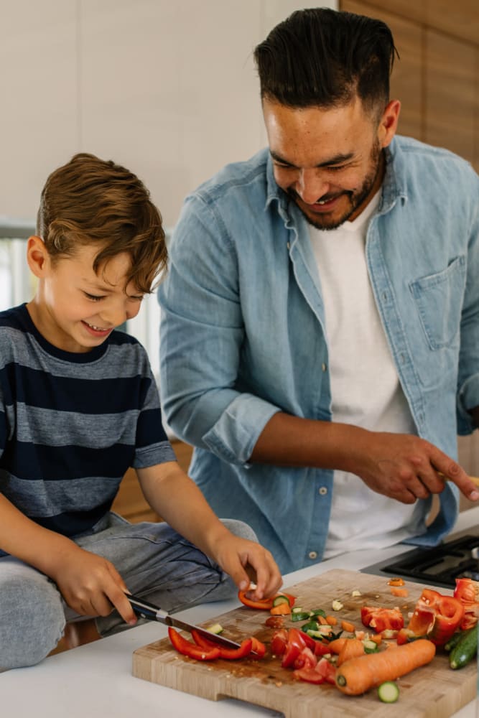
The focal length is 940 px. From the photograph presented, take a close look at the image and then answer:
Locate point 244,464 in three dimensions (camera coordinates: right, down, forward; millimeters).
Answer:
(9, 185, 1646)

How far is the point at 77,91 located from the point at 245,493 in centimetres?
142

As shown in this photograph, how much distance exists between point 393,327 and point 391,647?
2.61ft

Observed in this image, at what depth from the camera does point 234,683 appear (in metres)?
0.95

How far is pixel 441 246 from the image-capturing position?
1753 mm

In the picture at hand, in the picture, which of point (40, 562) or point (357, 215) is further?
point (357, 215)

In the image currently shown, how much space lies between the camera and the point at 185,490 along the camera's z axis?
4.65ft

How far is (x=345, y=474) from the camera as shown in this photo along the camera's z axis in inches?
67.0

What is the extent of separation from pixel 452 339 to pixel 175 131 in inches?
58.4

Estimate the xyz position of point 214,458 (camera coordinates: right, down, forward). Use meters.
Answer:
(-0.05, 0.19, 1.81)

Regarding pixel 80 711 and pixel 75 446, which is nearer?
pixel 80 711

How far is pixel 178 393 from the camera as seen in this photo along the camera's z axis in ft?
5.46

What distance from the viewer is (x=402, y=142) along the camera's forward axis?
1.83m

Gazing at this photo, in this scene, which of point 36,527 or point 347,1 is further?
point 347,1

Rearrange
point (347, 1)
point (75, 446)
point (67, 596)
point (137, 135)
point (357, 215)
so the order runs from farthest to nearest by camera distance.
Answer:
point (347, 1)
point (137, 135)
point (357, 215)
point (75, 446)
point (67, 596)

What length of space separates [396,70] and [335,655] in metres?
3.13

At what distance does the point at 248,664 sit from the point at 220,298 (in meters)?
0.78

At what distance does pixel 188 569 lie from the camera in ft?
4.45

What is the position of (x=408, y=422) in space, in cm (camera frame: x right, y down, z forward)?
(31, 12, 172)

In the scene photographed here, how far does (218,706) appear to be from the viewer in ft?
3.16

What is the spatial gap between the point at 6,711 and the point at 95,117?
2063mm

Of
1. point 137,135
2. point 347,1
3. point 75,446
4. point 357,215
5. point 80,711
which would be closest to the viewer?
point 80,711

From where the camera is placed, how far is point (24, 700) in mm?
960
